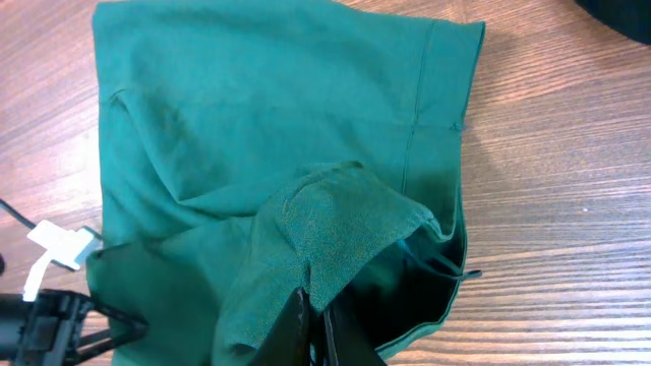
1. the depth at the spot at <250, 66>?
That's 345 mm.
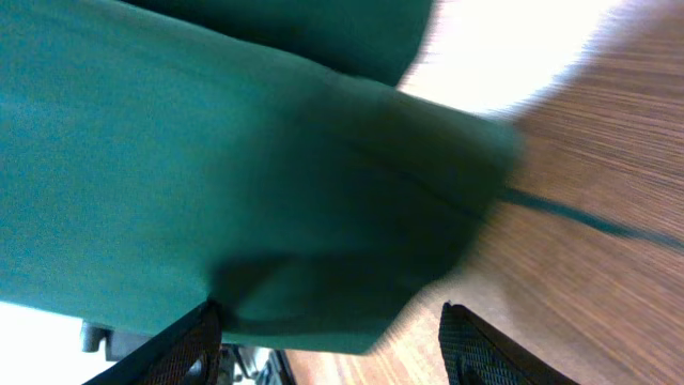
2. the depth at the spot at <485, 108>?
That's 316 mm.
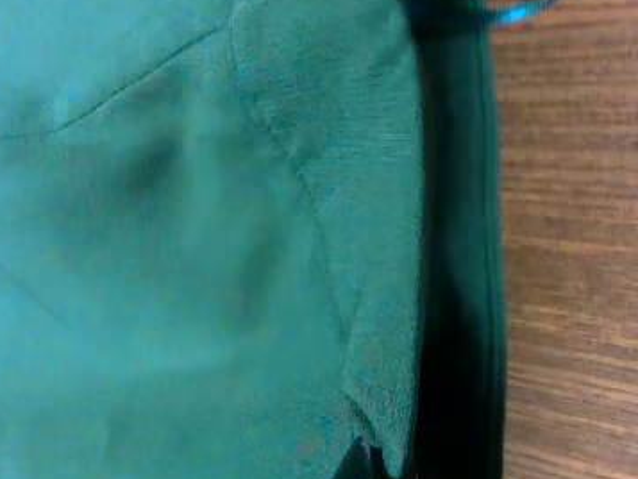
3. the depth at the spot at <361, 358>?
That's 126 mm.
